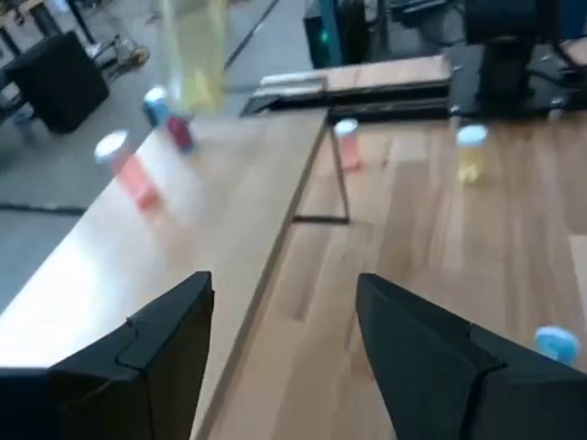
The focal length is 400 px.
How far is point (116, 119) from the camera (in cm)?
298.1
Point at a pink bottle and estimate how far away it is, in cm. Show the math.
Position in the image: (115, 152)
Edges: (105, 136), (146, 206)
Apparent span = √((146 − 105)² + (206 − 136)²) = 81 px
Real span ≈ 6.5 cm
Depth = focal length × real span / apparent span = 400 × 6.5 / 81 = 32.1 cm
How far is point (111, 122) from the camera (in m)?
2.958
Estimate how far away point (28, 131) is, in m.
3.379
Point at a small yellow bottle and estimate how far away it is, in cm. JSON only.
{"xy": [471, 135], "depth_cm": 40.7}
